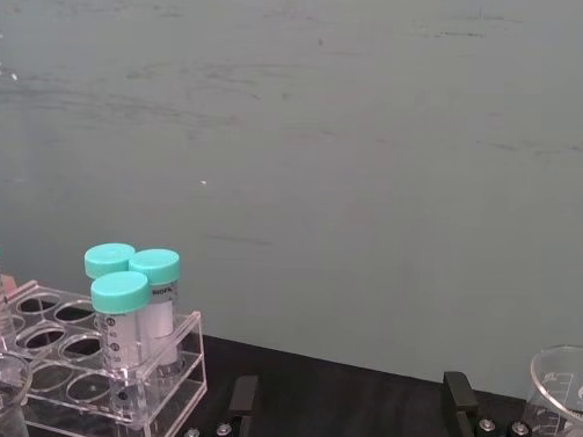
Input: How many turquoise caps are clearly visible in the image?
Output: Three turquoise caps
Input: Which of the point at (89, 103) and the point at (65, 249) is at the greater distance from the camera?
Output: The point at (65, 249)
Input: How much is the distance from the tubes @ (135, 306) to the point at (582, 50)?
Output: 552 mm
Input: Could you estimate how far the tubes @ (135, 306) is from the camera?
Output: 286 mm
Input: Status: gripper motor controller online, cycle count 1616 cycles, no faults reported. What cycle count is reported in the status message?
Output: 1616 cycles
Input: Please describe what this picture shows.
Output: The picture shows capped tubes standing in a clear rack at the left, clear glassware at the edges, and the black jaws of a gripper at the bottom.
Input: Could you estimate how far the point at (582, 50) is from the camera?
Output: 513 mm
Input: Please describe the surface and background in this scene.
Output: The items are on a black surface in front of a plain grey backdrop with scuff marks.
